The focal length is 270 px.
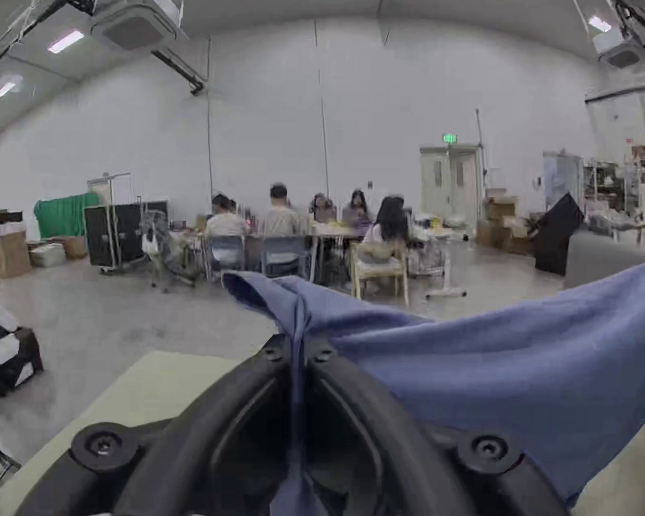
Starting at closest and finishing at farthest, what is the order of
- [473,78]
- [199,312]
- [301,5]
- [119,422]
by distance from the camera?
[119,422], [199,312], [301,5], [473,78]

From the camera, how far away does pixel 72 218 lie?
5.563 meters

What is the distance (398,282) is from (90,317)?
12.323 ft

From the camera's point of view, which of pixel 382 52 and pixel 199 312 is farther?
pixel 382 52

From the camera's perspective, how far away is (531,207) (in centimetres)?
558.5

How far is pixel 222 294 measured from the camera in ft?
11.141

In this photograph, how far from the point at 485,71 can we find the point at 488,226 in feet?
12.696

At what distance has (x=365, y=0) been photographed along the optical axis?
4.017m

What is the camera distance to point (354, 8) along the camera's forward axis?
14.206ft

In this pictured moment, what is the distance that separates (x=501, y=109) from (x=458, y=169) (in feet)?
6.647

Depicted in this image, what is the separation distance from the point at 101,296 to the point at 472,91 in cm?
833.6

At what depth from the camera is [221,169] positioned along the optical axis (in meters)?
5.540

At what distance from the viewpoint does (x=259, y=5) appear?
3952mm

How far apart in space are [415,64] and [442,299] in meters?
5.236

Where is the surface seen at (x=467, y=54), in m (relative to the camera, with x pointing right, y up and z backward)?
(3.710, 4.727, -4.758)

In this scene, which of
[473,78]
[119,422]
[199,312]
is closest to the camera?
[119,422]

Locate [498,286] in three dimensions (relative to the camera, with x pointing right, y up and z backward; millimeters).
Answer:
(2252, -424, -3062)

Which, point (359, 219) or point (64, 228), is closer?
point (359, 219)

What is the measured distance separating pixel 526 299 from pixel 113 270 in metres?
6.626

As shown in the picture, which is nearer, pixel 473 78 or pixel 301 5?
pixel 301 5

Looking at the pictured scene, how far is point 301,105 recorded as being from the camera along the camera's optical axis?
204.39 inches

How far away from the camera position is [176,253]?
3.458 metres

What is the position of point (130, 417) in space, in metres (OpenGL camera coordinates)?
(-0.649, -0.600, -0.705)
